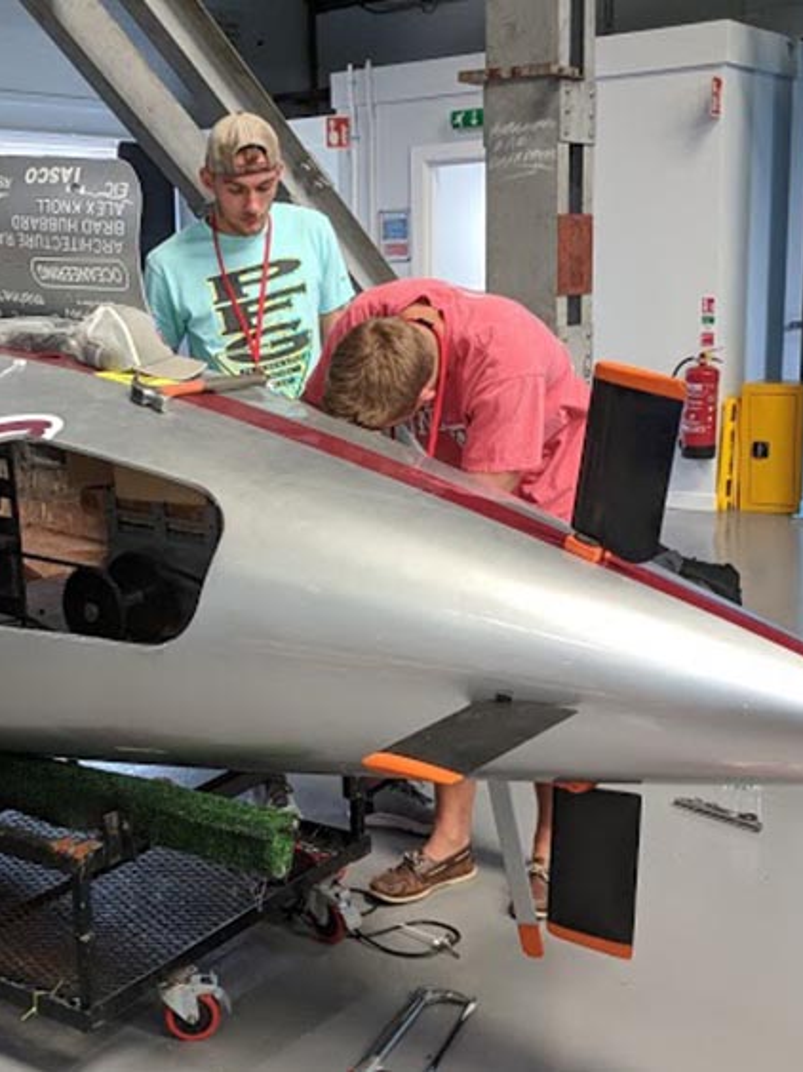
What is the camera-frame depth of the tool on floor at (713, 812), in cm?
379.4
